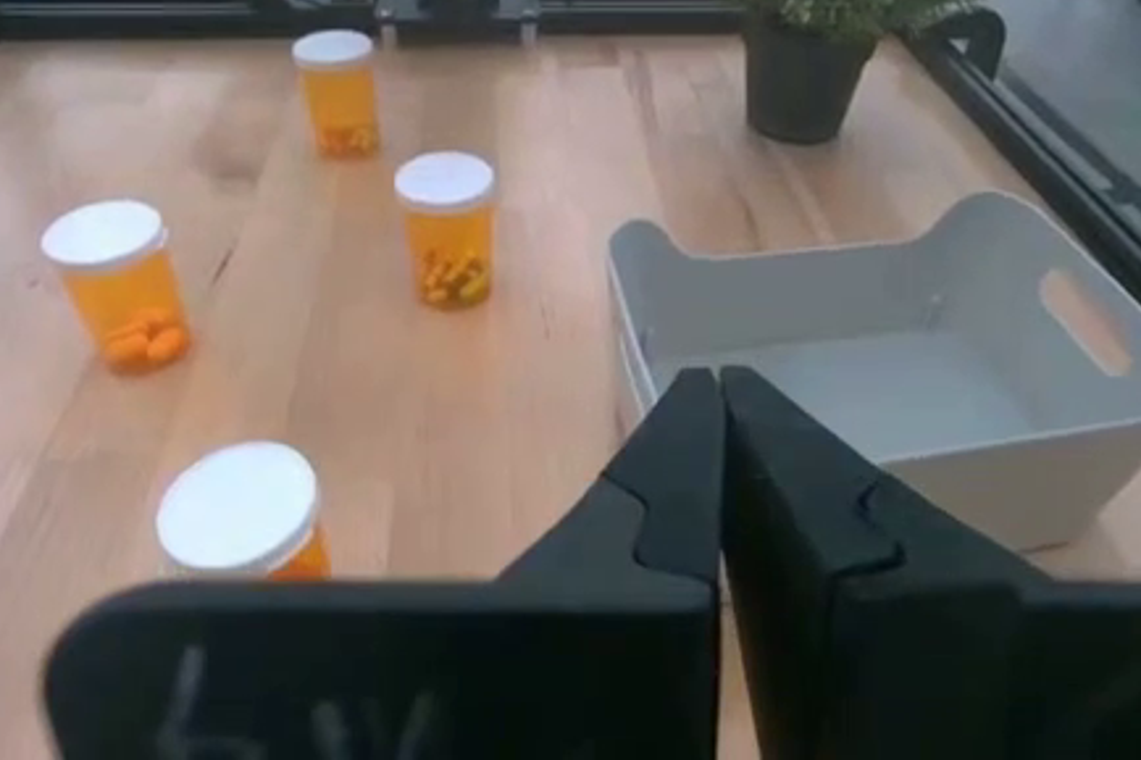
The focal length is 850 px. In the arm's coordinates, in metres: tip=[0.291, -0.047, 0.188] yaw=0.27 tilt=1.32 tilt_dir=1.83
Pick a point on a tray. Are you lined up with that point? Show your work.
Tray: at (908, 337)
Spot straight below the gripper: below the picture
Offset right in the picture: about 0.141 m
Offset up in the picture: about 0.250 m
Picture right, in the arm's axes = (cos(yaw), sin(yaw)) = (cos(0.27), sin(0.27)) = (0.964, 0.267)
Picture up, in the arm's axes = (-sin(yaw), cos(yaw)) = (-0.267, 0.964)
Move = offset right * picture right + offset up * picture up = 0.141 * (0.964, 0.267) + 0.250 * (-0.267, 0.964) = (0.069, 0.279) m
Goal = tip + move = (0.291, -0.047) + (0.069, 0.279) = (0.360, 0.232) m
Distance to move = sqrt(0.069^2 + 0.279^2) = 0.287 m
Lined up (within 0.02 m)? 0.287 >= 0.02, so no
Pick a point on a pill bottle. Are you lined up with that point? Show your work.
Pill bottle: at (448, 180)
Spot straight below the gripper: below the picture
Offset right in the picture: about -0.085 m
Offset up in the picture: about 0.273 m
Picture right, in the arm's axes = (cos(yaw), sin(yaw)) = (cos(0.27), sin(0.27)) = (0.964, 0.267)
Picture up, in the arm's axes = (-sin(yaw), cos(yaw)) = (-0.267, 0.964)
Move = offset right * picture right + offset up * picture up = -0.085 * (0.964, 0.267) + 0.273 * (-0.267, 0.964) = (-0.155, 0.240) m
Goal = tip + move = (0.291, -0.047) + (-0.155, 0.240) = (0.136, 0.193) m
Distance to move = sqrt((-0.155)^2 + 0.240^2) = 0.286 m
Lined up (within 0.02 m)? 0.286 >= 0.02, so no
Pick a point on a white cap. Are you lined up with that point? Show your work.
White cap: at (237, 508)
Spot straight below the gripper: below the picture
Offset right in the picture: about -0.118 m
Offset up in the picture: about 0.089 m
Picture right, in the arm's axes = (cos(yaw), sin(yaw)) = (cos(0.27), sin(0.27)) = (0.964, 0.267)
Picture up, in the arm's axes = (-sin(yaw), cos(yaw)) = (-0.267, 0.964)
Move = offset right * picture right + offset up * picture up = -0.118 * (0.964, 0.267) + 0.089 * (-0.267, 0.964) = (-0.138, 0.054) m
Goal = tip + move = (0.291, -0.047) + (-0.138, 0.054) = (0.153, 0.007) m
Distance to move = sqrt((-0.138)^2 + 0.054^2) = 0.148 m
Lined up (within 0.02 m)? 0.148 >= 0.02, so no
